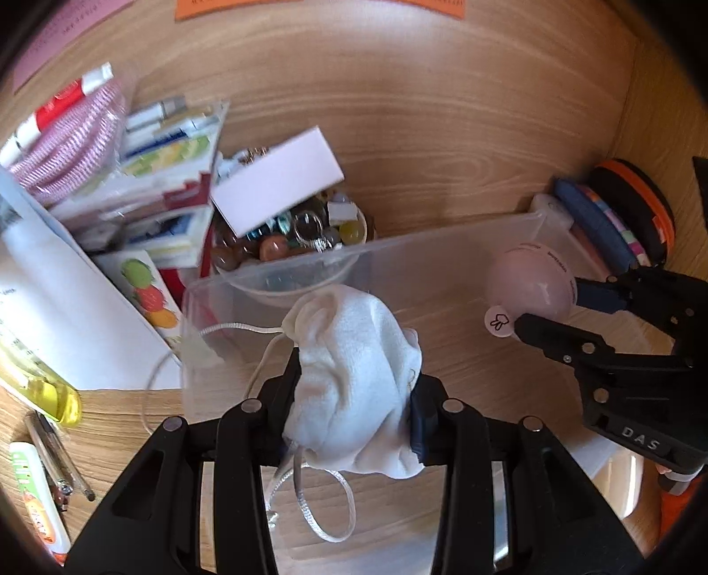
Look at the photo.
farthest of the surface at (x=128, y=303) and the surface at (x=202, y=235) ... The surface at (x=202, y=235).
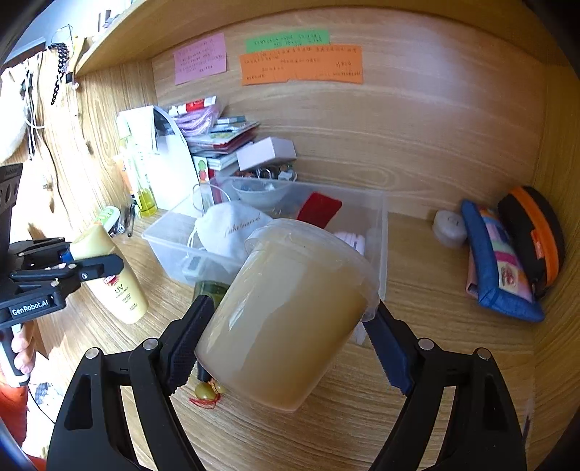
farthest of the surface at (x=367, y=406) and the surface at (x=457, y=158) ... The surface at (x=457, y=158).
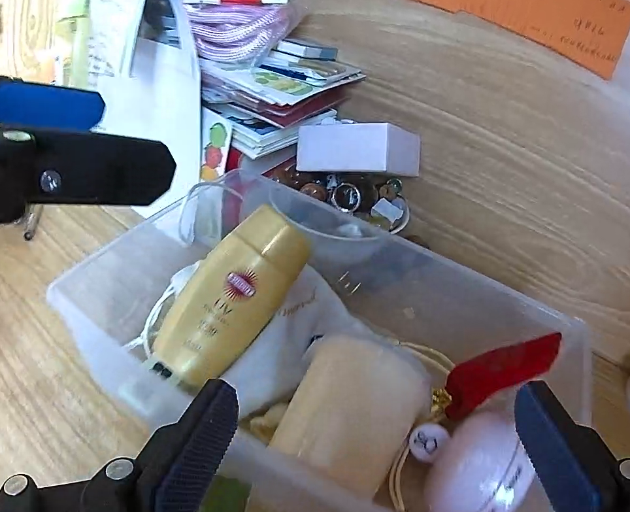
farthest of the surface at (x=149, y=90) and the surface at (x=80, y=369) ... The surface at (x=149, y=90).
